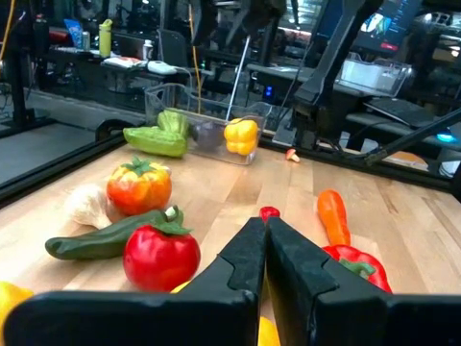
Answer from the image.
[request] Which side of the carrot at pixel column 332, row 215 needs a block so the red tomato at pixel column 161, row 259 can't slide sideways into it, left or right, from the camera's view?
[reply] left
[request] After the wrist spins the camera 180 degrees about its viewing axis, where does the orange pepper at pixel column 139, row 185 appear, left or right?
[reply] right
[request] Holding the red tomato at pixel column 161, row 259 still, which way must the gripper be shifted, left or right as the camera sees it, to end up at the red tomato at pixel column 161, row 259?
[reply] left
[request] To push the orange pepper at pixel column 139, row 185 away from the carrot at pixel column 332, row 215, should I put my hand on the left or right side of the orange pepper at pixel column 139, row 185, as seen from the camera?
[reply] right
[request] After spinning the image half a turn, is the dark green cucumber at pixel column 109, row 235 on the right-hand side?
[reply] yes
